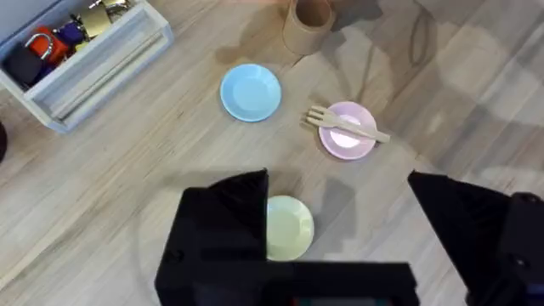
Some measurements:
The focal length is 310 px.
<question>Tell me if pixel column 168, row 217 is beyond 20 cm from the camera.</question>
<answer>yes</answer>
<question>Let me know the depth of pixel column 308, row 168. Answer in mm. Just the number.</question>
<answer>409</answer>
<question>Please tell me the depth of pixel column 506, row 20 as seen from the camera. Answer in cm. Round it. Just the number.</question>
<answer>48</answer>
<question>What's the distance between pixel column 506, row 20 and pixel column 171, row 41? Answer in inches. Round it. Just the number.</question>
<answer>20</answer>
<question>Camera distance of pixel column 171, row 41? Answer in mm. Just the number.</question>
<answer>407</answer>
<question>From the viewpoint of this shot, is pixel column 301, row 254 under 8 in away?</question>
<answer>no</answer>
